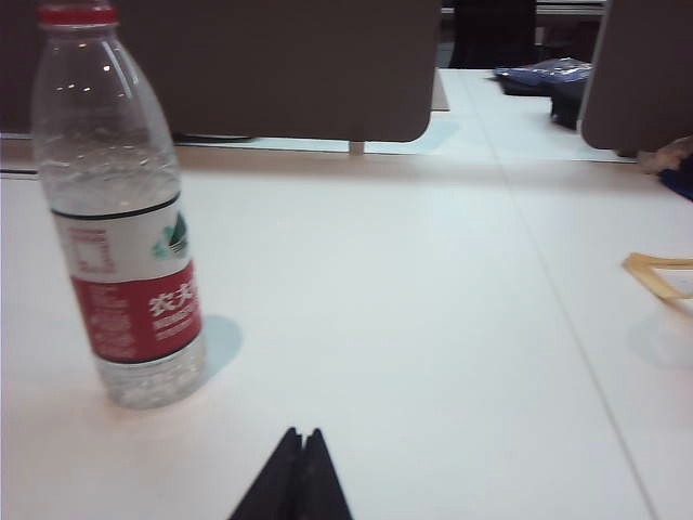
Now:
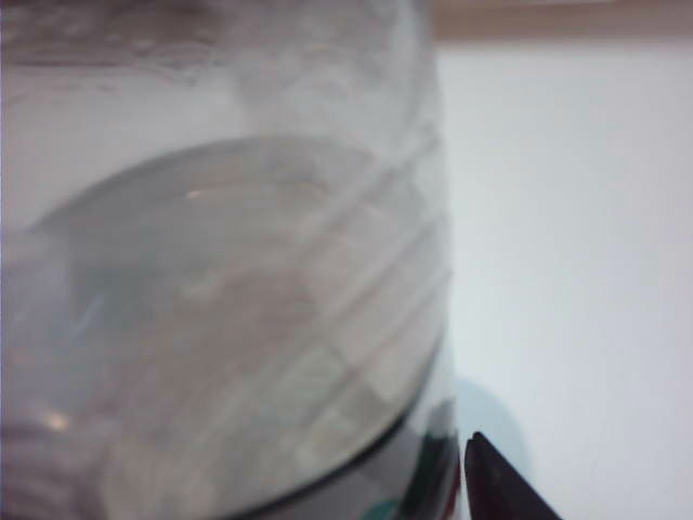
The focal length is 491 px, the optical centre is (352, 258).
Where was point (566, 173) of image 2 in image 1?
[307, 233]
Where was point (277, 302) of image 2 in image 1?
hidden
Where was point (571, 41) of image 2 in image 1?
[320, 177]
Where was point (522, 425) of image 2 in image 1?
[270, 317]
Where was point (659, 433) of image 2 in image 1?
[325, 314]
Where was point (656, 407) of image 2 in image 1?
[326, 307]
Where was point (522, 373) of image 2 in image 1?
[273, 302]
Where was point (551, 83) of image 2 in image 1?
[307, 196]
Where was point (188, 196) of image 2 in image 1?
hidden
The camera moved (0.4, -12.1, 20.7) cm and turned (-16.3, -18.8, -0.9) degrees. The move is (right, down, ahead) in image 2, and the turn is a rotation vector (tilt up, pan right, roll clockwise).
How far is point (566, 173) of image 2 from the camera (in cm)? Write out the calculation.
Match in image 1: (307, 233)
Lens distortion: small
Without the rotation = (307, 233) rotated by (16.3, 18.8, 0.9) degrees = (475, 84)
Shift in x = 475 − 566 = -91 px
Pixels from centre = 475 − 352 = 123 px
Depth = (focal length × move right − pixels from centre × move ahead) ÷ shift = (491 × 0.4 − 123 × 20.7) ÷ (-91) = (196.4 − 2546.1) ÷ (-91) = -2349.7 ÷ (-91) = 25.8 cm
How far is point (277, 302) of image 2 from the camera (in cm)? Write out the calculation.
Match in image 1: hidden, so can't triangulate
Estimated depth ≈ 23.9 cm
